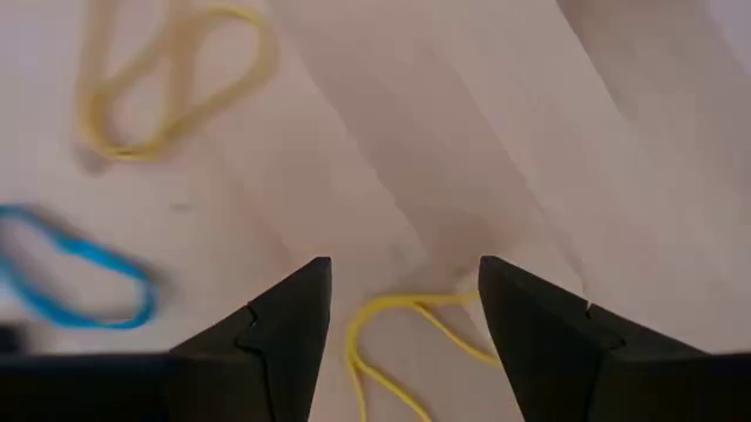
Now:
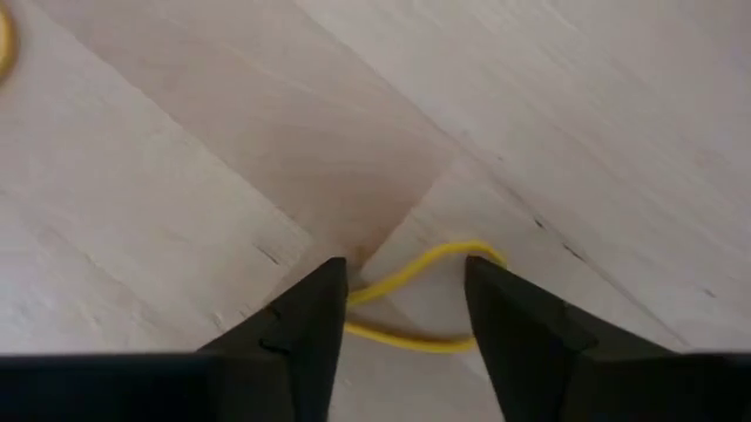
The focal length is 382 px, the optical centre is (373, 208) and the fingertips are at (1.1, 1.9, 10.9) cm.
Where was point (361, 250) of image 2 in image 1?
[461, 270]
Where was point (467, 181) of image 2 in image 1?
[542, 239]
